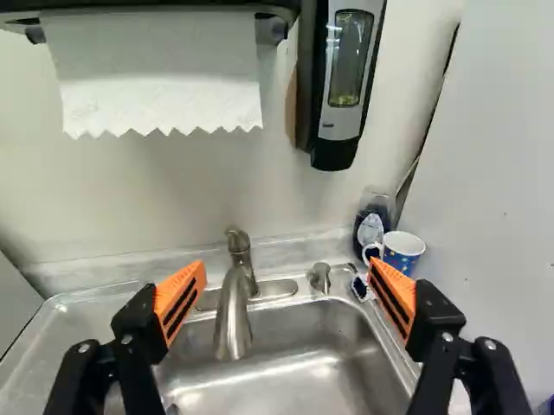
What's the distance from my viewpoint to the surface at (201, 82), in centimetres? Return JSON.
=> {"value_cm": 21.1}
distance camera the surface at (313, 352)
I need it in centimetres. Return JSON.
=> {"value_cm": 57.0}
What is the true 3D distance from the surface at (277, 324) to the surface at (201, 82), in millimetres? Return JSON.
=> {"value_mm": 520}
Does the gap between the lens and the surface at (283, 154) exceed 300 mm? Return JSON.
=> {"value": true}
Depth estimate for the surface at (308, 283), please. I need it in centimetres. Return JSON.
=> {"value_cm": 55.8}
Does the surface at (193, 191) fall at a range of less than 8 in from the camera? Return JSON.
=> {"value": false}
